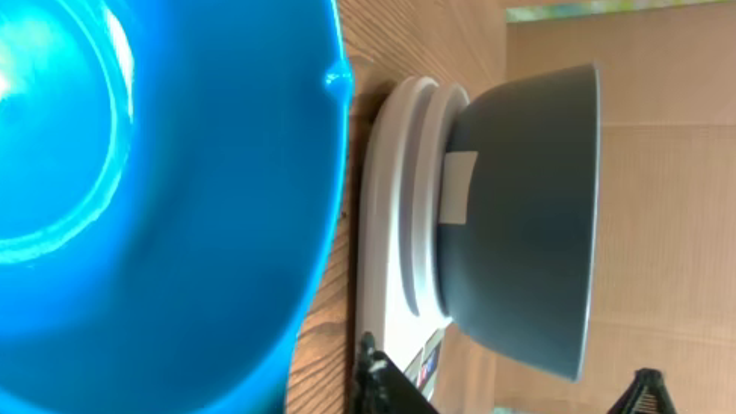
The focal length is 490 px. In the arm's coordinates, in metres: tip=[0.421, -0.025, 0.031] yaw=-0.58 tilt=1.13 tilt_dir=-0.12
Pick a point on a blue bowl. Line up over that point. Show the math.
Blue bowl: pixel (114, 228)
Going straight down, the gripper lands at: (124, 332)
Gap right in the image ~ -0.008 m
Gap up in the image ~ 0.026 m
Image right, in the arm's axes = (cos(yaw), sin(yaw)) = (cos(-0.58), sin(-0.58)) = (0.836, -0.548)
Image up, in the arm's axes = (-sin(yaw), cos(yaw)) = (0.548, 0.836)
Move = gap right * image right + gap up * image up = -0.008 * (0.836, -0.548) + 0.026 * (0.548, 0.836) = (0.008, 0.026) m
New position = tip + move = (0.421, -0.025) + (0.008, 0.026) = (0.429, 0.001) m
Distance to move = sqrt(0.008**2 + 0.026**2) = 0.027 m
Lined up to begin with (within 0.02 m)? 0.027 >= 0.02, so no
